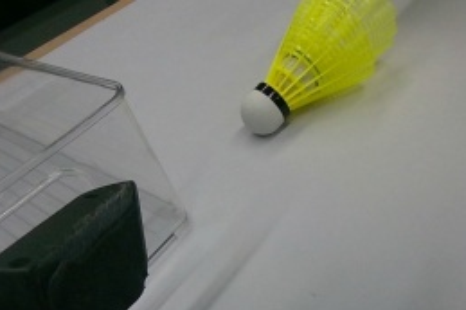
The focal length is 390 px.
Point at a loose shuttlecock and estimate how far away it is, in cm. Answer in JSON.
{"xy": [322, 54], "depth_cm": 22.9}
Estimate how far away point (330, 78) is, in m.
0.235
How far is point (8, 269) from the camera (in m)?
0.062
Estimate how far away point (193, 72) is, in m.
0.317
